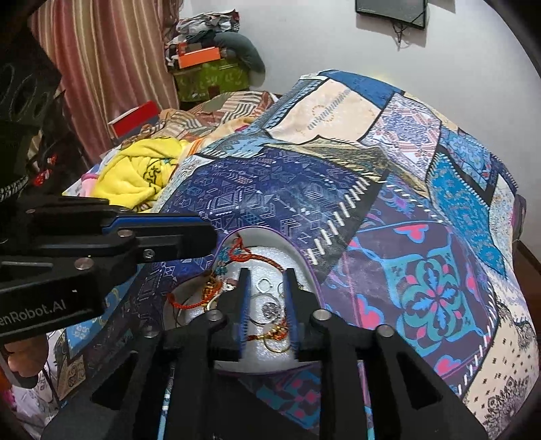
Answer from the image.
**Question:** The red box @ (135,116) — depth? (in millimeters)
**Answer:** 852 mm

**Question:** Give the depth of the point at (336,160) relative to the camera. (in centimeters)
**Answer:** 22.5 cm

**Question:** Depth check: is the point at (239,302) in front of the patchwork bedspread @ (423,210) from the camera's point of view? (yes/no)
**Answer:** Yes

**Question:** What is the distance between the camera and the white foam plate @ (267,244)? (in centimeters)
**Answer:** 14.4 cm

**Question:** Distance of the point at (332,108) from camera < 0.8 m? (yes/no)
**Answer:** Yes

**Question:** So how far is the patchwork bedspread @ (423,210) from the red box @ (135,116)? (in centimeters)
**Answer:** 122.2 cm

